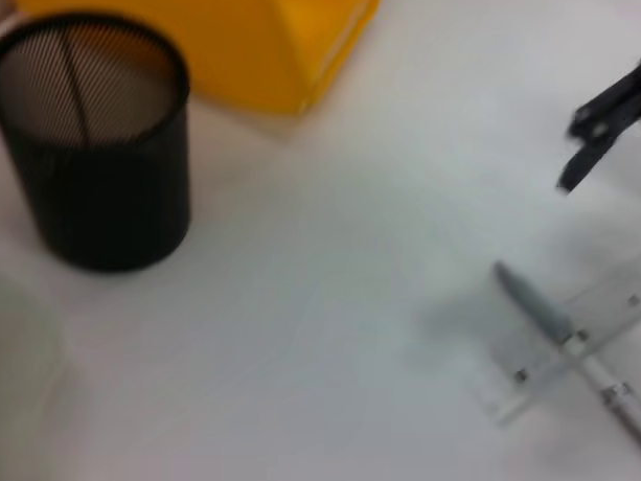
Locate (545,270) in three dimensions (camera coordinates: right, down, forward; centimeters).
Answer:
(13.3, 1.8, 37.9)

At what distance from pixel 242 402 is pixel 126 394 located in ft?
0.177

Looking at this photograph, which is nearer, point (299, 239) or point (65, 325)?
point (65, 325)

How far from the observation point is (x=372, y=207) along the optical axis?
0.382 m

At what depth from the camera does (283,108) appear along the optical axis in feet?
1.242

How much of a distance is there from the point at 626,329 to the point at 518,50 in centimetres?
23.0

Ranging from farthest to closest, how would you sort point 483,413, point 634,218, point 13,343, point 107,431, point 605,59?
point 605,59 → point 634,218 → point 483,413 → point 107,431 → point 13,343

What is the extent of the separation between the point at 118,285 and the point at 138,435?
0.078 metres

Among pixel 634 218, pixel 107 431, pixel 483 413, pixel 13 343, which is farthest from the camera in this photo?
pixel 634 218

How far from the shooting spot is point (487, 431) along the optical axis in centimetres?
32.0

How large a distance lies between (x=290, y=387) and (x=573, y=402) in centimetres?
14.9

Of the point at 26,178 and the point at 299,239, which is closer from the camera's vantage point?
the point at 26,178

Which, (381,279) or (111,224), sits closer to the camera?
(111,224)

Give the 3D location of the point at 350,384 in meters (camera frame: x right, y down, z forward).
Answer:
(0.015, 0.072, 0.320)

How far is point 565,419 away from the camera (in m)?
0.330

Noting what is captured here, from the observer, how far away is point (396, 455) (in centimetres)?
30.5

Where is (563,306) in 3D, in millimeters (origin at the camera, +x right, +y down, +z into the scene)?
(137, 38, 364)

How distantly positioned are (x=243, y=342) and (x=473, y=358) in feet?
0.400

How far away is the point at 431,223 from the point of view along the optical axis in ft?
1.258

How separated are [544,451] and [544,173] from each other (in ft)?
0.606

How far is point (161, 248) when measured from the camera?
332 millimetres

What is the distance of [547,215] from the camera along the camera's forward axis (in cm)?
40.2

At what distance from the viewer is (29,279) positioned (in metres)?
0.321
